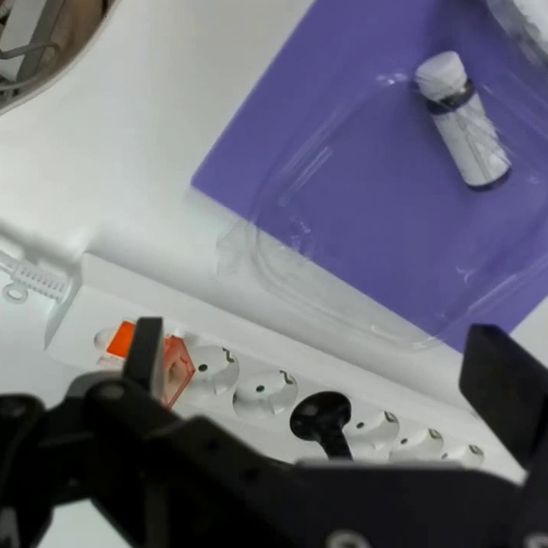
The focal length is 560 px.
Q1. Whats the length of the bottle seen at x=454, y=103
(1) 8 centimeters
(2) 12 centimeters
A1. (1) 8 centimeters

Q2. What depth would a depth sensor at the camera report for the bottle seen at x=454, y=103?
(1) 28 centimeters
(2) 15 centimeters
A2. (1) 28 centimeters

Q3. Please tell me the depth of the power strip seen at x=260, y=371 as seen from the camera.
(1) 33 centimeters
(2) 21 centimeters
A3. (1) 33 centimeters

